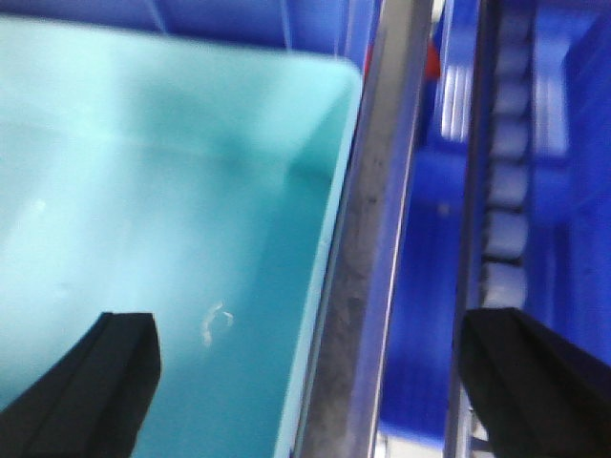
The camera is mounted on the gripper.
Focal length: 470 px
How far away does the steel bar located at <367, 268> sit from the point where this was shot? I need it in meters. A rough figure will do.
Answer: 0.27 meters or so.
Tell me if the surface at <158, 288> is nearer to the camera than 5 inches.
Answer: No.
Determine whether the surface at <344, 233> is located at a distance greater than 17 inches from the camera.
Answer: No.
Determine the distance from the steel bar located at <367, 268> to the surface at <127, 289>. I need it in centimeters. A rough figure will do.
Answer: Around 14 centimeters.
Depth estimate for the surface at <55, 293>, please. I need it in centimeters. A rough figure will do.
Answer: The camera is 28 centimeters from the surface at <55, 293>.
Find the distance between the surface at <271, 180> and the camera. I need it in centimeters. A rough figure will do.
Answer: The depth is 31 centimeters.
